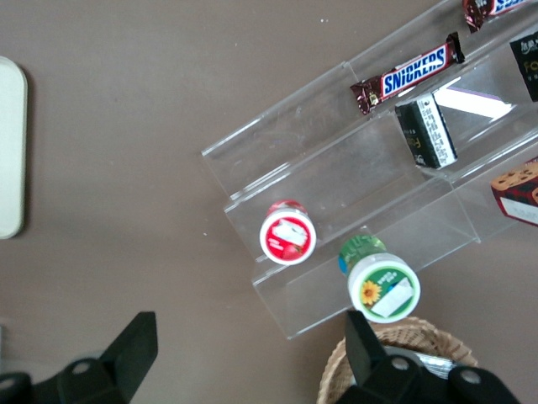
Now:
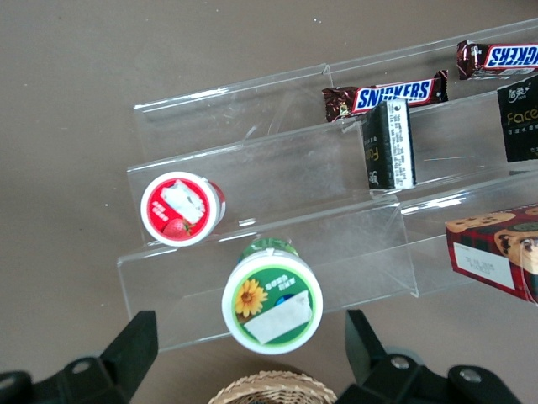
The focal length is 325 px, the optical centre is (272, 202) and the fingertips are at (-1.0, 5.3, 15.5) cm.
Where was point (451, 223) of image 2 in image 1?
[495, 182]
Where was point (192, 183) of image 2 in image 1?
[291, 217]
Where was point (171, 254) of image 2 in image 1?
[288, 267]
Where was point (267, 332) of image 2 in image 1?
[387, 310]
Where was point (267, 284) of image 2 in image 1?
[378, 280]
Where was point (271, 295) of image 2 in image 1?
[383, 287]
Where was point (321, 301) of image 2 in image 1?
[417, 280]
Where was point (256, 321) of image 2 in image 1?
[379, 305]
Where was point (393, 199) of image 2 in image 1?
[442, 177]
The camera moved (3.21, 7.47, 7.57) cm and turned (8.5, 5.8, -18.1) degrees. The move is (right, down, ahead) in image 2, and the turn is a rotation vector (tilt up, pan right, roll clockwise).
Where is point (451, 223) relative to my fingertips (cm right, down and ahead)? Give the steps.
In image 1: (495, 182)
Lens distortion: small
Corrected for the turn = (495, 182) rotated by (-8.5, -5.8, 18.1) degrees = (441, 292)
Parallax in y = 292 − 223 = 69 px
Pixels from centre = 292 − 202 = 90 px
Depth = (focal length × move down − pixels from centre × move ahead) / parallax = (325 × 7.47 − 90 × 7.57) / 69 = (2427.75 − 681.3) / 69 = 1746.45 / 69 = 25.3 cm
Right of the camera = (x − centre x) × depth / focal length = (451 − 272) × 25.3 / 325 = 13.9 cm
Down from the camera = (y − centre y) × depth / focal length = (223 − 202) × 25.3 / 325 = 1.6 cm
From the fingertips = (right, down, depth) − fingertips = (13.9, 1.6, 25.3) − (-1.0, 5.3, 15.5) = (14.9, -3.7, 9.8) cm
Is that point where the fingertips would close? no
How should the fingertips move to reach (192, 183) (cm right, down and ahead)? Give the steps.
In image 1: (291, 217)
Lens distortion: small
Corrected for the turn = (291, 217) rotated by (-8.5, -5.8, 18.1) degrees = (245, 265)
Parallax in y = 265 − 183 = 82 px
Pixels from centre = 265 − 202 = 63 px
Depth = (focal length × move down − pixels from centre × move ahead) / parallax = (325 × 7.47 − 63 × 7.57) / 82 = (2427.75 − 476.91) / 82 = 1950.84 / 82 = 23.8 cm
Right of the camera = (x − centre x) × depth / focal length = (192 − 272) × 23.8 / 325 = -5.9 cm
Down from the camera = (y − centre y) × depth / focal length = (183 − 202) × 23.8 / 325 = -1.4 cm
From the fingertips = (right, down, depth) − fingertips = (-5.9, -1.4, 23.8) − (-1.0, 5.3, 15.5) = (-4.9, -6.7, 8.3) cm
Is that point where the fingertips would close? no
